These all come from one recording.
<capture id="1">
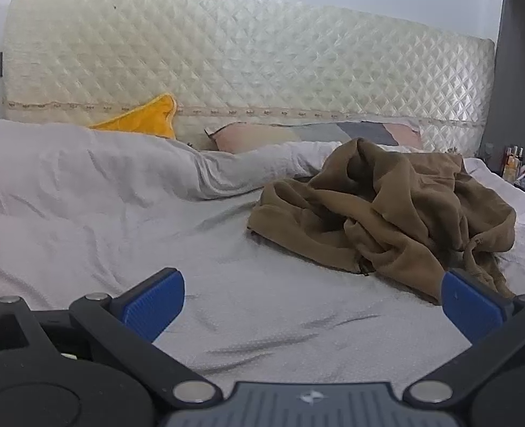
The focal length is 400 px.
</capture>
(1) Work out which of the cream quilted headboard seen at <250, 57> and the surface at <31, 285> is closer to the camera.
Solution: the surface at <31, 285>
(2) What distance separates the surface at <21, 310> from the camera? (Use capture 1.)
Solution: roughly 3.4 inches
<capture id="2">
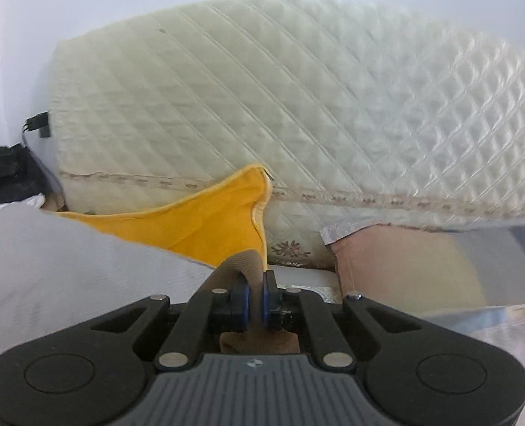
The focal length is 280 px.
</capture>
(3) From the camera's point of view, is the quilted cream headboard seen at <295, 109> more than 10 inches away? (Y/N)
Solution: Y
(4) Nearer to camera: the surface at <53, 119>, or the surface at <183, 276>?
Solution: the surface at <183, 276>
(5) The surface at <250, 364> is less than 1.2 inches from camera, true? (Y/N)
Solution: N
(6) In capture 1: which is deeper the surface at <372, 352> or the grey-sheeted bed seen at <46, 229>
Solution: the grey-sheeted bed seen at <46, 229>
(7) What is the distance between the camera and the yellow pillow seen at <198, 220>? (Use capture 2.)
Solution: roughly 17.3 inches
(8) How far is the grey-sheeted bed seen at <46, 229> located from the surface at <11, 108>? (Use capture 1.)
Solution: roughly 24.4 inches
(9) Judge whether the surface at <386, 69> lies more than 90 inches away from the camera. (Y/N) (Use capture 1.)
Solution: N
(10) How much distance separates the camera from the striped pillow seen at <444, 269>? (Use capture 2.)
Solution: roughly 14.1 inches
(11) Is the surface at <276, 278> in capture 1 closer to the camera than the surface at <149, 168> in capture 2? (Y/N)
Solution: N
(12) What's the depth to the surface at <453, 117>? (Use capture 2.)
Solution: roughly 15.4 inches
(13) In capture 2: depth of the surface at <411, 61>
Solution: roughly 14.7 inches
